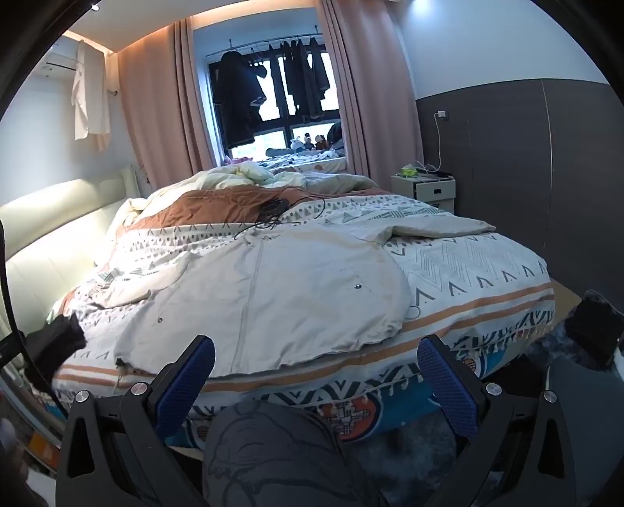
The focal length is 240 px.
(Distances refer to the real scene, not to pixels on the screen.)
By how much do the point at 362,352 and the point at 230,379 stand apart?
8.52 inches

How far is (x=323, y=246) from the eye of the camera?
2.388ft

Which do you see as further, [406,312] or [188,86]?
[188,86]

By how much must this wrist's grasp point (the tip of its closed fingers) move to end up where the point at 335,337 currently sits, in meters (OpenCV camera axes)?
(0.030, 0.071, 0.230)

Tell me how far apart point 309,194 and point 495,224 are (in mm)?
1360

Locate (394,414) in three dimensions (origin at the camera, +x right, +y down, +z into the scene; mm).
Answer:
(178, 331, 448)

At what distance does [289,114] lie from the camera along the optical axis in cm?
246.1

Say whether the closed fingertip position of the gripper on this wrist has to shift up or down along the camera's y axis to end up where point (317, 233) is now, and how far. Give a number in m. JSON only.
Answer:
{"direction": "up", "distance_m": 0.156}

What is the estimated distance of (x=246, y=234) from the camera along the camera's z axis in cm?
94.4

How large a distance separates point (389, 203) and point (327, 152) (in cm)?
160.3

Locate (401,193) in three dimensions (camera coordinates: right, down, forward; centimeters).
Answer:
(70.0, -60.2, 180.8)

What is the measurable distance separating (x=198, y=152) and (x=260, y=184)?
2.613ft

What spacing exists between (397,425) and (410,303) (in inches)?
13.43

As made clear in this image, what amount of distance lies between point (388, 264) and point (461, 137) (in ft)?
5.479

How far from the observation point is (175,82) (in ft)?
4.188

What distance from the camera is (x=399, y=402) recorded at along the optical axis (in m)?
0.427

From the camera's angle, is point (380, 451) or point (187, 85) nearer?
point (380, 451)

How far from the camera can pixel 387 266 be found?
1.690 feet

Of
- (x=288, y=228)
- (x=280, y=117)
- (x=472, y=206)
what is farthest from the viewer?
(x=280, y=117)

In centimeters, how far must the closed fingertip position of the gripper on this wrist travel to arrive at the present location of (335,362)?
25.6

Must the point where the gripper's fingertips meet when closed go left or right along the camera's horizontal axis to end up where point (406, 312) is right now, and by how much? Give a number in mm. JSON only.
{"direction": "right", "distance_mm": 145}

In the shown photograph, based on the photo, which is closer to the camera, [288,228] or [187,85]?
[288,228]

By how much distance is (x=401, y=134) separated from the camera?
5.958ft

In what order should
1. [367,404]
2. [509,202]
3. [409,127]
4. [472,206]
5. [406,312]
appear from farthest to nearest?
[409,127], [472,206], [509,202], [367,404], [406,312]

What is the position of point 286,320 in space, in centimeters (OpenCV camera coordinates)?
(-5.1, 9.6, 42.6)

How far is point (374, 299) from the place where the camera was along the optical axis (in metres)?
0.432

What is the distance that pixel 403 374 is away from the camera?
38.1 cm
